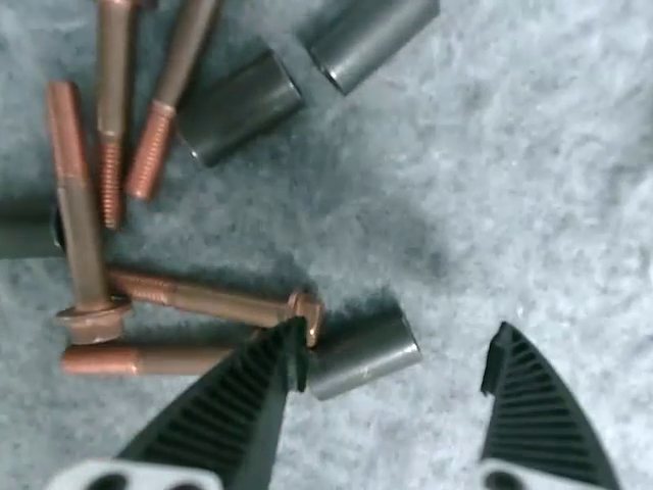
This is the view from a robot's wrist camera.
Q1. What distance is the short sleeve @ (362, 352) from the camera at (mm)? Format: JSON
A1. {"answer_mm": 134}

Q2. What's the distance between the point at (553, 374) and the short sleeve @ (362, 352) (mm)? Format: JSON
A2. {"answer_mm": 53}

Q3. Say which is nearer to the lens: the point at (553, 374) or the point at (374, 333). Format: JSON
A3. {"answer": "point at (553, 374)"}

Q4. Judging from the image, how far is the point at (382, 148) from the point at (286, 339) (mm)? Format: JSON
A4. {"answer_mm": 62}

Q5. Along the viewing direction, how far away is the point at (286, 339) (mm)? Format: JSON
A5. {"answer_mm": 110}

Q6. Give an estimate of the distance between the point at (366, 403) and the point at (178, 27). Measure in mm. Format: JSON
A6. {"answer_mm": 123}

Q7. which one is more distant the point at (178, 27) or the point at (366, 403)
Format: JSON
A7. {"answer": "point at (366, 403)"}

